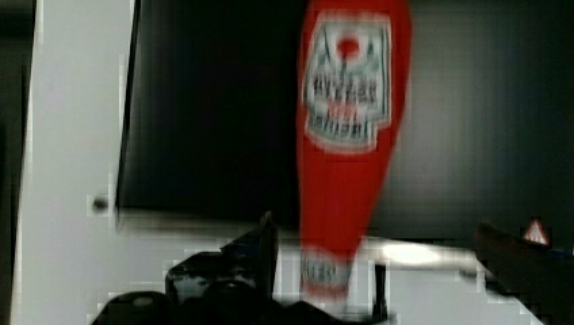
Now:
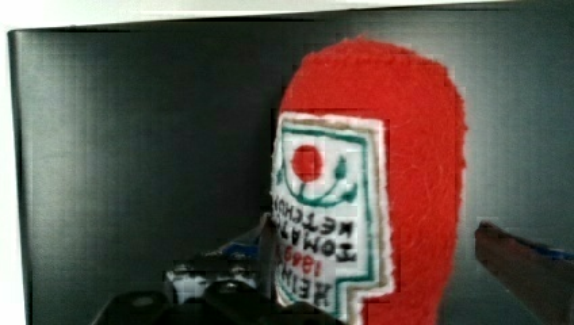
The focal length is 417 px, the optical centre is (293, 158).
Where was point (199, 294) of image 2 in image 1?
on the gripper
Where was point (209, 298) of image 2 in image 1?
on the gripper
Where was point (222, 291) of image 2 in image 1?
on the gripper
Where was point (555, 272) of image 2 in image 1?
on the gripper
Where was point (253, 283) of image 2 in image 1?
on the gripper
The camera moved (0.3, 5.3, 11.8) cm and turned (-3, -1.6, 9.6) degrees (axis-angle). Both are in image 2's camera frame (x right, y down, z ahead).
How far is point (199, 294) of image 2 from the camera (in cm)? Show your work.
In image 1: it moves with the camera, so can't triangulate
Depth ≈ 10.4 cm
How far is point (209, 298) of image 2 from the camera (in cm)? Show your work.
In image 1: it moves with the camera, so can't triangulate
Depth ≈ 9.9 cm
